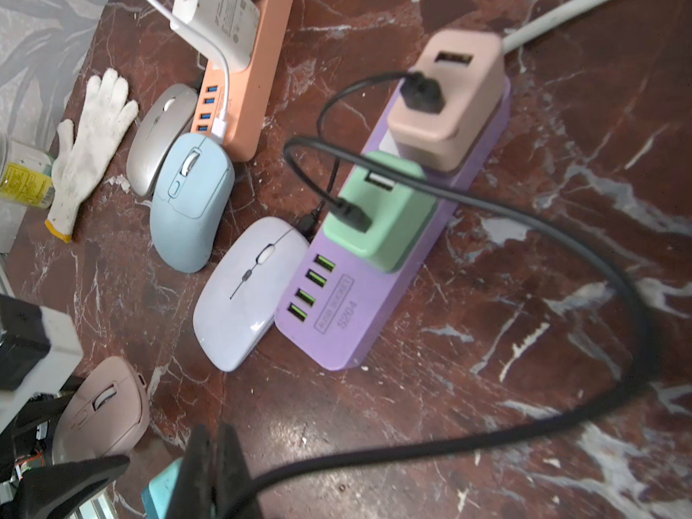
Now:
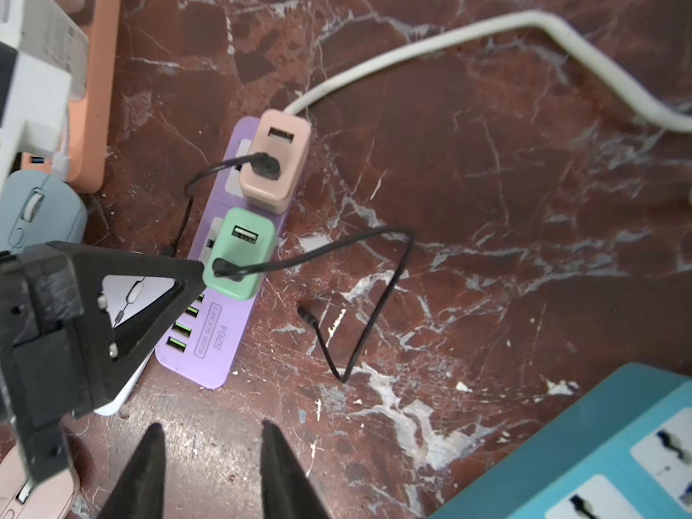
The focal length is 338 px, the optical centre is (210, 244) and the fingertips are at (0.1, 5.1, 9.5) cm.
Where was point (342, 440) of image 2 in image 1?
[515, 507]
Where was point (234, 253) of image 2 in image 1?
[361, 199]
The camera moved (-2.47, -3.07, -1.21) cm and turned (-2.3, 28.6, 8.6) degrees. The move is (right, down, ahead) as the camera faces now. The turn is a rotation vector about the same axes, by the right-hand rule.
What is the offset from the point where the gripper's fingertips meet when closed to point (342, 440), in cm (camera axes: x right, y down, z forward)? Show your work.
Same point in image 1: (515, 507)
Lens distortion: small
Corrected for the turn = (515, 507) rotated by (2.3, -28.6, -8.6) degrees = (311, 400)
Disparity in y = 400 - 440 = -40 px
Pixels from centre = 400 - 244 = 156 px
Depth = (focal length * move down - pixels from centre * move ahead) / disparity = (338 * (-3.07) - 156 * (-1.21)) / (-40) = (-1037.66 - (-188.76)) / (-40) = -848.9 / (-40) = 21.2 cm
Right of the camera: about 8.4 cm
Down from the camera: about 11.4 cm
From the fingertips = (right, down, depth) - fingertips = (8.4, 11.4, 21.2) - (0.1, 5.1, 9.5) = (8.3, 6.3, 11.7) cm
If I closed now, would that point be between the fingertips? no
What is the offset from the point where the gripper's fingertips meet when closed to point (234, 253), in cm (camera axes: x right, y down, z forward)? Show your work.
Same point in image 1: (361, 199)
Lens distortion: small
Corrected for the turn = (361, 199) rotated by (2.3, -28.6, -8.6) degrees = (176, 181)
Disparity in y = 181 - 253 = -72 px
Pixels from centre = 181 - 244 = -63 px
Depth = (focal length * move down - pixels from centre * move ahead) / disparity = (338 * (-3.07) - (-63) * (-1.21)) / (-72) = (-1037.66 - 76.23) / (-72) = -1113.89 / (-72) = 15.5 cm
Right of the camera = (x - centre x) * depth / focal length = (234 - 210) * 15.5 / 338 = 1.1 cm
Down from the camera = (y - centre y) * depth / focal length = (253 - 244) * 15.5 / 338 = 0.4 cm
From the fingertips = (right, down, depth) - fingertips = (1.1, 0.4, 15.5) - (0.1, 5.1, 9.5) = (1.0, -4.7, 6.0) cm
If I closed now, would that point be between the fingertips? no
